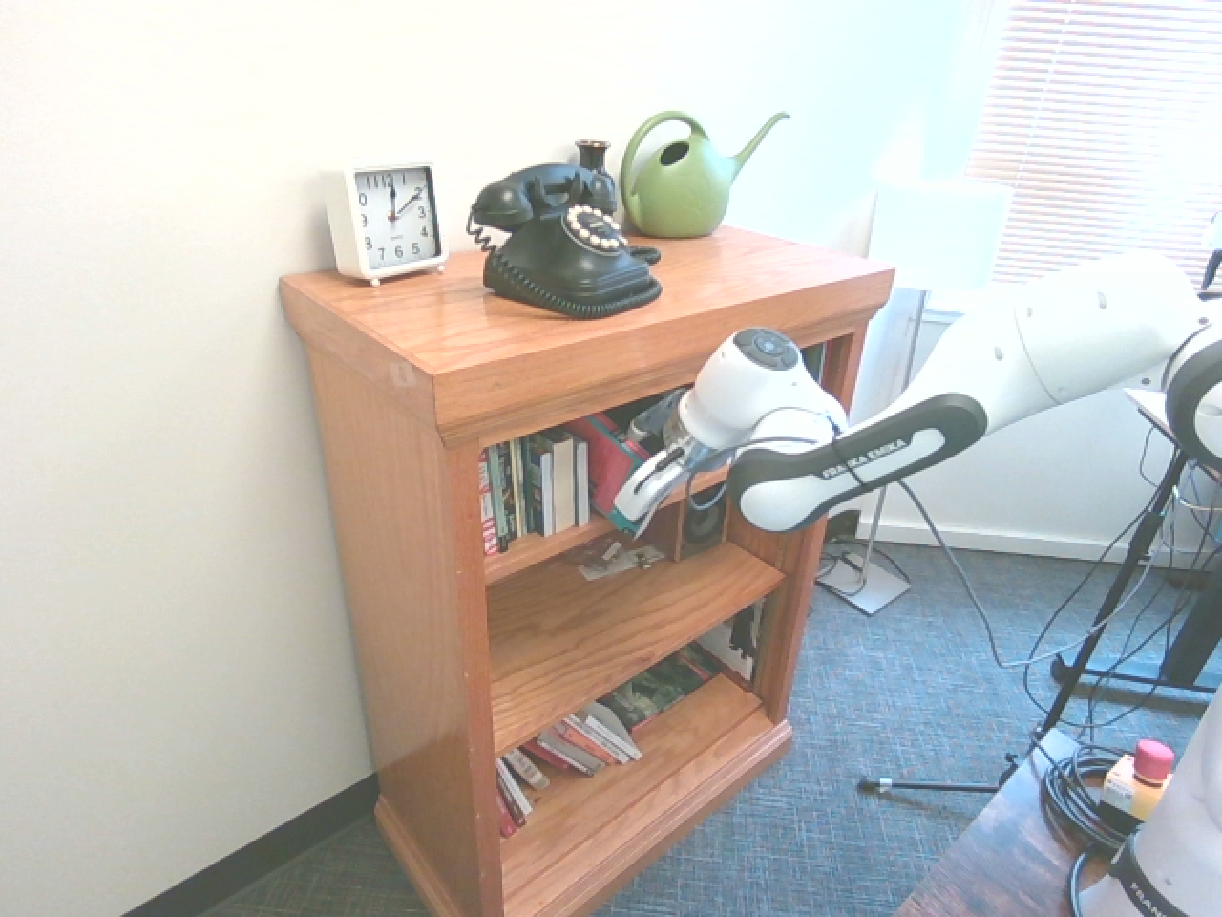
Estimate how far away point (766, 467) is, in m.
0.757
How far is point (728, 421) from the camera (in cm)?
83.4
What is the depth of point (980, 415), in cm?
66.3
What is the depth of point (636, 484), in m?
0.890
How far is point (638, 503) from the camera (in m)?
0.899
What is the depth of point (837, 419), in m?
0.824
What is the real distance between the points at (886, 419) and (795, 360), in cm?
13.6
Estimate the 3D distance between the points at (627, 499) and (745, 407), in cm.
18.4
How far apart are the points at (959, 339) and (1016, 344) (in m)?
0.050
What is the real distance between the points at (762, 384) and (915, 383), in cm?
15.4
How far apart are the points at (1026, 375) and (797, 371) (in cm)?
21.8
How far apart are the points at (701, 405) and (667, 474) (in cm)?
9.3
